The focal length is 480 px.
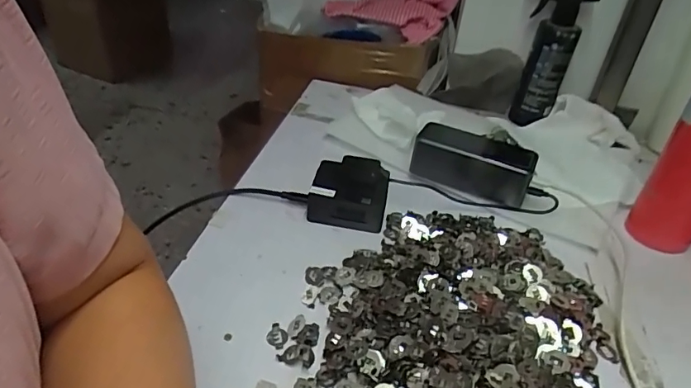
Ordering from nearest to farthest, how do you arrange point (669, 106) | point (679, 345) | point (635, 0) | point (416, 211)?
point (679, 345)
point (416, 211)
point (635, 0)
point (669, 106)

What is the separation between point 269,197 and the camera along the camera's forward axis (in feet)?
1.697

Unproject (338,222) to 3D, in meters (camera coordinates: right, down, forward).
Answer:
(-0.007, 0.029, 0.484)

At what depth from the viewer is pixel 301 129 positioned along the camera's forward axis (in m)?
0.645

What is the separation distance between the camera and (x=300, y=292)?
41.3cm

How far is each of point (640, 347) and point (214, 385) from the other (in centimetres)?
34.4

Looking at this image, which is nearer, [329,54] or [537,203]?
[537,203]

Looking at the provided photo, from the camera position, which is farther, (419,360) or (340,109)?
(340,109)

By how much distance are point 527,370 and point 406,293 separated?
10.8 cm

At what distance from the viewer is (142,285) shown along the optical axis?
1.036 feet

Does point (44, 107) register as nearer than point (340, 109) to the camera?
Yes

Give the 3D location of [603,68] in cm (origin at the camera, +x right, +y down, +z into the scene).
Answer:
(36.3, -17.6, 68.1)

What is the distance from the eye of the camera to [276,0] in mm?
866

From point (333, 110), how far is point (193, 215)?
113.2cm

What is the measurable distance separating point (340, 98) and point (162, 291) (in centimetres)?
46.2

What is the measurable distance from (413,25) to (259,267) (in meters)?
0.561

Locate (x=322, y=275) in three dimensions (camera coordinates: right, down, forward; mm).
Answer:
(-20, 72, 430)

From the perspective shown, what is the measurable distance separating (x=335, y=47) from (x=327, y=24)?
0.072 meters

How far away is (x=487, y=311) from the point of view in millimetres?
378

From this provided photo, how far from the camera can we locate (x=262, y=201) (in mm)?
516

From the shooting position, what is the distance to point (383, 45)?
0.759 m

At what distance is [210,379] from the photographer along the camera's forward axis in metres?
0.344

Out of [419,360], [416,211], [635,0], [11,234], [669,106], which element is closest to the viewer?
[11,234]
